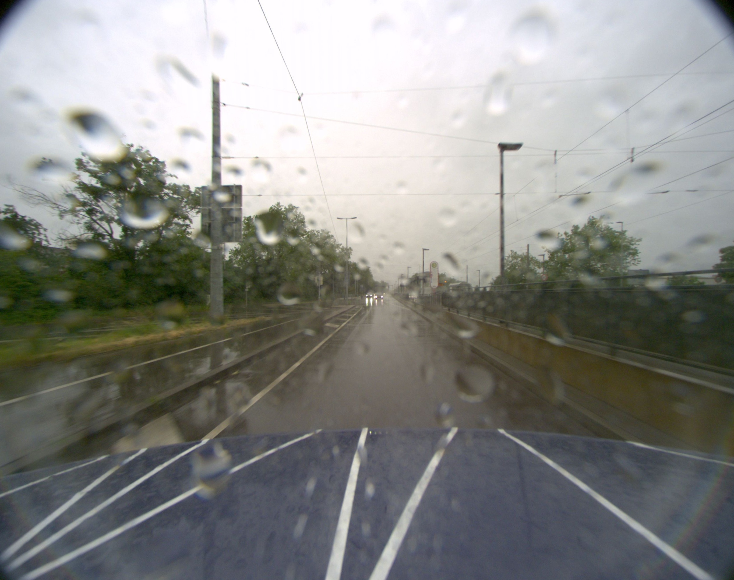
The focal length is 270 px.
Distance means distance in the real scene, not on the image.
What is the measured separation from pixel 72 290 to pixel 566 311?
25.4 meters

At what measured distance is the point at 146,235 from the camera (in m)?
20.1

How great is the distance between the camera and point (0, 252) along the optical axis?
18.0 meters

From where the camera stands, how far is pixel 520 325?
5425mm

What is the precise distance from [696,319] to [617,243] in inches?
1701

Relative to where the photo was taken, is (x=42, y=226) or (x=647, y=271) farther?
(x=647, y=271)

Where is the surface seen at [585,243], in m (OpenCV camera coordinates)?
(30.96, -6.54, 37.89)

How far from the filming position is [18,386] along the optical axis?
4834 millimetres

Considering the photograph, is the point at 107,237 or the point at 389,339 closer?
the point at 389,339

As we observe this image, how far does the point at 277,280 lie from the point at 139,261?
70.0 ft

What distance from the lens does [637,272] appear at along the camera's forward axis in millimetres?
30689

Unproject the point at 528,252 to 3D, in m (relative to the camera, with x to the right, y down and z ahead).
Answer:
(36.40, -8.48, 60.24)

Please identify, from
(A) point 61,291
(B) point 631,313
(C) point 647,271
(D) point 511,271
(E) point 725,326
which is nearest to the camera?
(E) point 725,326

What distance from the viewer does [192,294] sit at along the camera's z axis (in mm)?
24964

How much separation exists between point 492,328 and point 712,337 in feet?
14.8

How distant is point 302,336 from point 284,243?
1207 inches

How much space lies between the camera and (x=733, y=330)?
2096mm

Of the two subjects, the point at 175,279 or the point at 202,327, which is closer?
the point at 202,327

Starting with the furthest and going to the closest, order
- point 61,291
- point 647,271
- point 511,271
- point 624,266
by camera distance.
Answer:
point 511,271 > point 624,266 > point 647,271 > point 61,291

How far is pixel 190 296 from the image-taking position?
25069 millimetres

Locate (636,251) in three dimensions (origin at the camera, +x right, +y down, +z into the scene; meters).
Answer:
(34.90, -4.90, 34.60)

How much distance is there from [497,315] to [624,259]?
39.5 metres

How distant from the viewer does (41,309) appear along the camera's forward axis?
50.3ft
